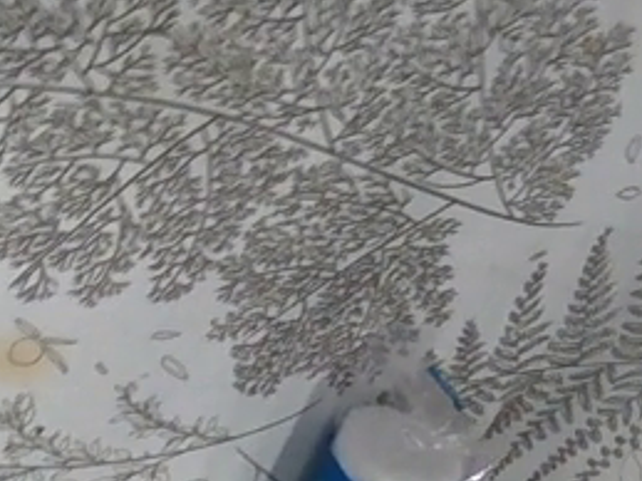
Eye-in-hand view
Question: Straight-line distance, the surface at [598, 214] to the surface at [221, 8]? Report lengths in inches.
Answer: about 4.5 inches

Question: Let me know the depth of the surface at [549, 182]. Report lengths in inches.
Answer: about 9.4 inches

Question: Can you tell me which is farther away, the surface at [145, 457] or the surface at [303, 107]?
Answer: the surface at [145, 457]

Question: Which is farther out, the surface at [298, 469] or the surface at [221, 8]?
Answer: the surface at [298, 469]

